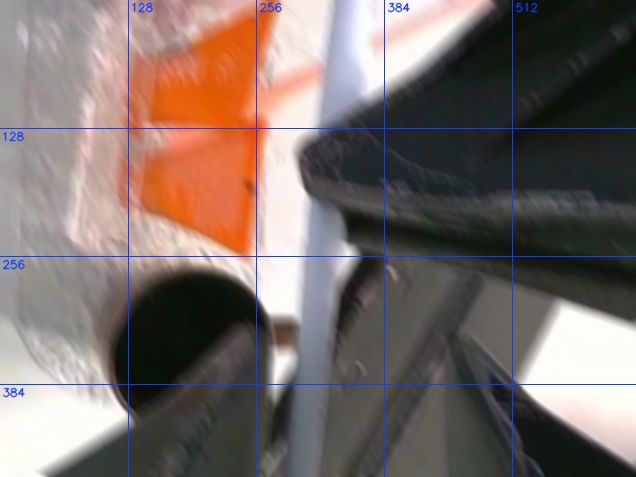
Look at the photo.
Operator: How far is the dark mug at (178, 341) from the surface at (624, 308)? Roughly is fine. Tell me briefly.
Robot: Around 290mm.
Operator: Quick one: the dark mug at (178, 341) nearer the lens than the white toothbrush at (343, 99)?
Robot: No
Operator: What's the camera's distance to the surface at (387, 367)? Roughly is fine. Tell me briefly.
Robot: 482mm.
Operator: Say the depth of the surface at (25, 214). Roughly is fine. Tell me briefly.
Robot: Estimated at 403mm.
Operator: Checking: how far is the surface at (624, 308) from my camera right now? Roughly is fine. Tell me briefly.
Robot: Roughly 136mm.
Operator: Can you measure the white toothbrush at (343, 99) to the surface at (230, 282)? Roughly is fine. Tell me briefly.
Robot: Somewhere around 195mm.
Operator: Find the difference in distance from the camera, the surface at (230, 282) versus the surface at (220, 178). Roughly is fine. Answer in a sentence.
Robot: Depth difference is 53mm.
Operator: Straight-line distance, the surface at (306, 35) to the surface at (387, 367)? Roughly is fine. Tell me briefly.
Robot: About 185mm, straight-line.
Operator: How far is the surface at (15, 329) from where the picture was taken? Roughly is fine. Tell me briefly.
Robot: Depth: 404mm.
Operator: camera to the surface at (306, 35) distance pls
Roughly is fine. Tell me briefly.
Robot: Close to 451mm.
